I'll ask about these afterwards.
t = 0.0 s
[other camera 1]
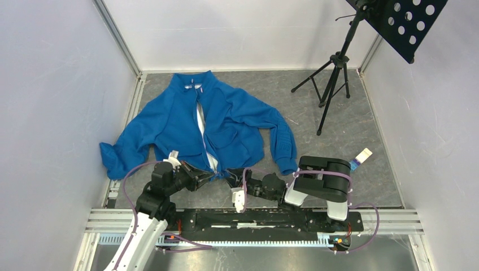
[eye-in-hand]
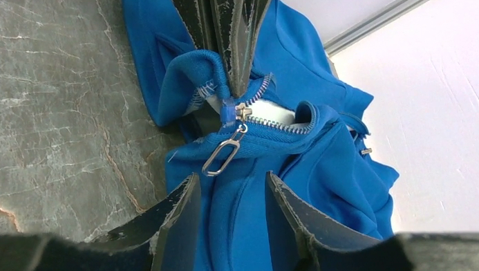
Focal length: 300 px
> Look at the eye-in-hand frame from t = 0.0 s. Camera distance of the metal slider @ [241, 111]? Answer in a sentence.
Relative to the camera, the metal slider @ [241, 111] sits at a depth of 0.151 metres.
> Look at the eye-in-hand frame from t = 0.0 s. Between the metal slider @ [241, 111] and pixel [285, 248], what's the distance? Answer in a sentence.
The direct distance between the metal slider @ [241, 111] and pixel [285, 248] works out to 0.078 metres.
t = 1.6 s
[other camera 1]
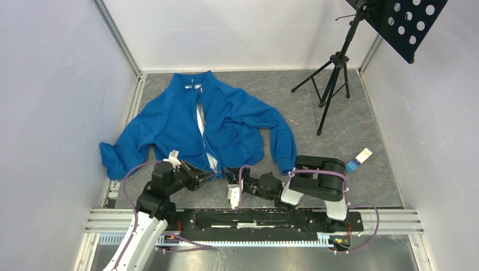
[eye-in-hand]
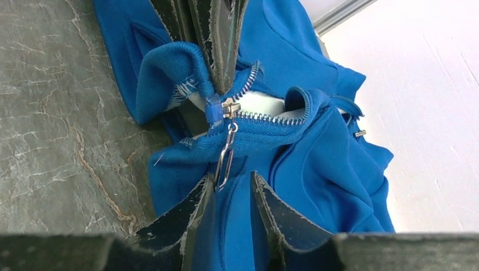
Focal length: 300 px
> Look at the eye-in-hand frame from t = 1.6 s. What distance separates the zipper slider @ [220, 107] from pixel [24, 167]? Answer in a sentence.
The direct distance between the zipper slider @ [220, 107] and pixel [24, 167] works out to 0.101 metres.
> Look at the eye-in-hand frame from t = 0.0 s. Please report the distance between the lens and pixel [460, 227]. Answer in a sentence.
The camera sees pixel [460, 227] at a depth of 0.572 metres.
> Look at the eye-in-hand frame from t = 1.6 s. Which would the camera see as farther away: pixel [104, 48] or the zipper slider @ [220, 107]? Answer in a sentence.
Of the two, pixel [104, 48] and the zipper slider @ [220, 107], the farther is pixel [104, 48].
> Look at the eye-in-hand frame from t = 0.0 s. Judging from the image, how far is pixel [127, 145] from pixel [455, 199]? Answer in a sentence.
The actual distance between pixel [127, 145] and pixel [455, 199] is close to 0.649 metres.
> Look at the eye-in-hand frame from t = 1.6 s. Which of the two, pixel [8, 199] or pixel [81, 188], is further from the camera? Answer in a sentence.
As for pixel [8, 199] and pixel [81, 188], the farther away is pixel [81, 188].
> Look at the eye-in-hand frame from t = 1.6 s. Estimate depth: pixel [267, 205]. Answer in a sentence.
Pixel [267, 205] is at a depth of 0.101 metres.
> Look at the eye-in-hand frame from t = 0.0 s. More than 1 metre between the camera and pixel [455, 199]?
no
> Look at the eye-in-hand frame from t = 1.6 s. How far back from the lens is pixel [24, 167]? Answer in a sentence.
Pixel [24, 167] sits 0.144 metres from the camera.
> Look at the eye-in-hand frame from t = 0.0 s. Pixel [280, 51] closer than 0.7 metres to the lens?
yes
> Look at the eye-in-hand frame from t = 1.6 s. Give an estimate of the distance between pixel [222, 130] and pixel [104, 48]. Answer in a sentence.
The real-world distance between pixel [222, 130] and pixel [104, 48] is approximately 0.129 metres.
